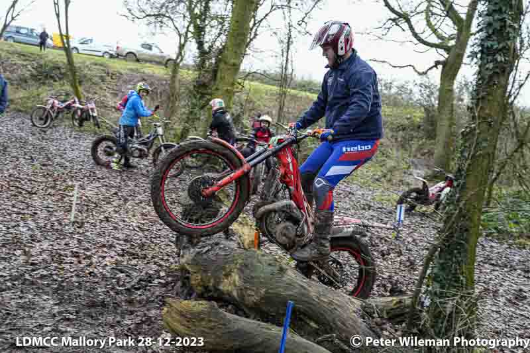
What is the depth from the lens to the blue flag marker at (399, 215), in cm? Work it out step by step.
Opposite edges: (400, 204), (399, 223)
Actual size parallel to the image plane ≈ 36.1 cm
Apparent size = √((400 - 399)² + (223 - 204)²) = 19 px
Focal length ≈ 430 px
Distance = focal length × actual size / apparent size = 430 × 36.1 / 19 = 817.0 cm
